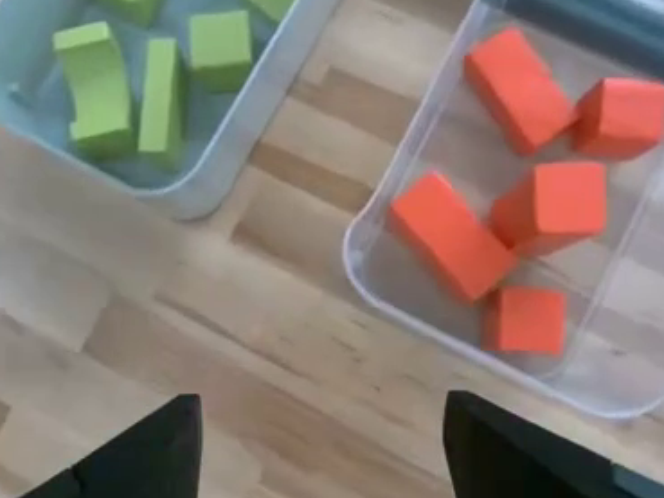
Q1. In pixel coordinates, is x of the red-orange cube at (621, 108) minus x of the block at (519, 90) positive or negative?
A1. Positive.

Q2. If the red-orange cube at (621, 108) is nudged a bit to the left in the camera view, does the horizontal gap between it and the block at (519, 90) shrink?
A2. Yes.

